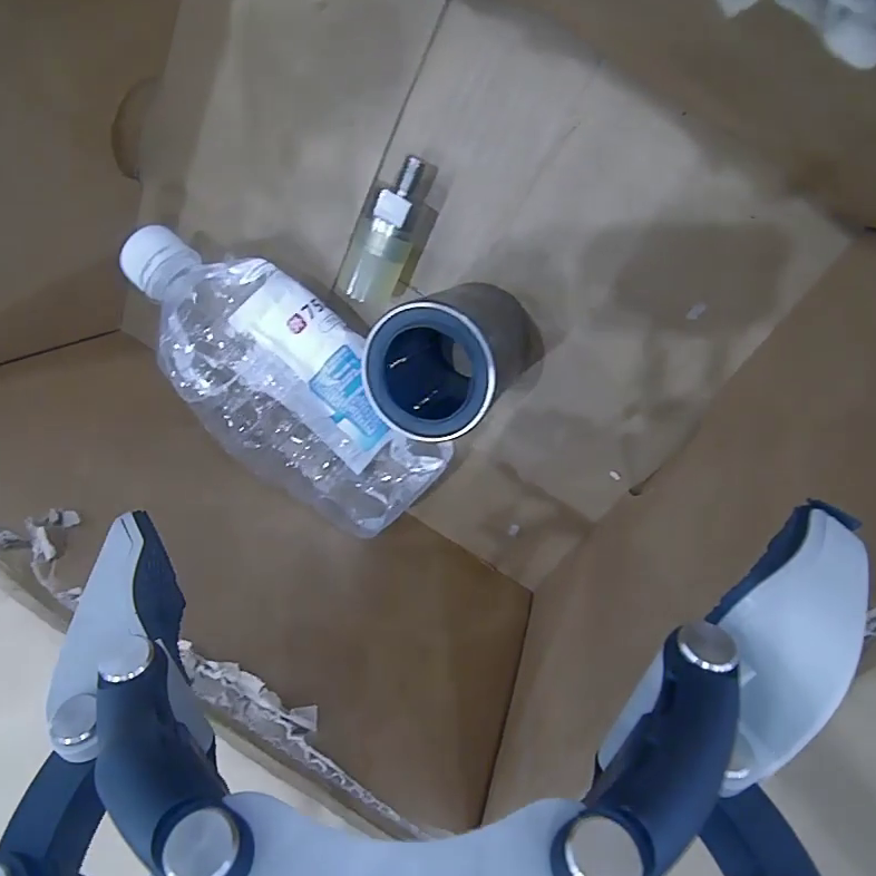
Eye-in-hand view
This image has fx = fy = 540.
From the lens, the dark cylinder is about 9 inches away.
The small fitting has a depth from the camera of 10 inches.
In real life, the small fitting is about 3 inches long.
